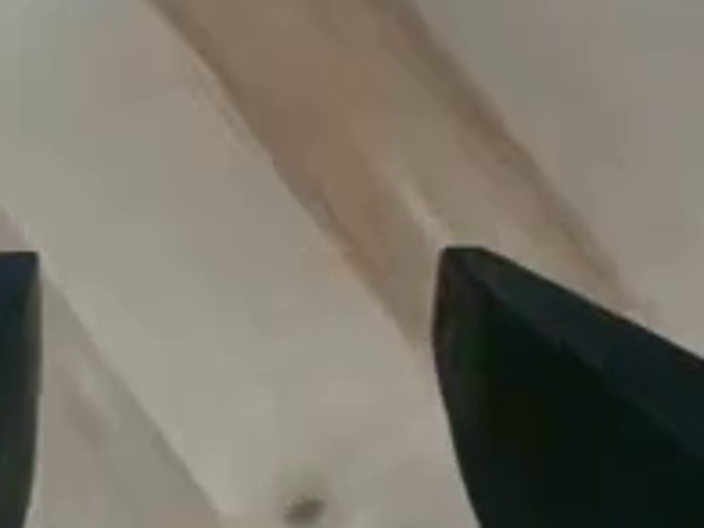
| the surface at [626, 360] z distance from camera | 8.6 cm. |
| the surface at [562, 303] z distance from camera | 9.7 cm. |
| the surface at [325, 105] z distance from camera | 13.4 cm. |
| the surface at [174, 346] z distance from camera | 14.2 cm. |
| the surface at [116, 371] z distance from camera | 14.3 cm. |
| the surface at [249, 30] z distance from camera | 13.2 cm. |
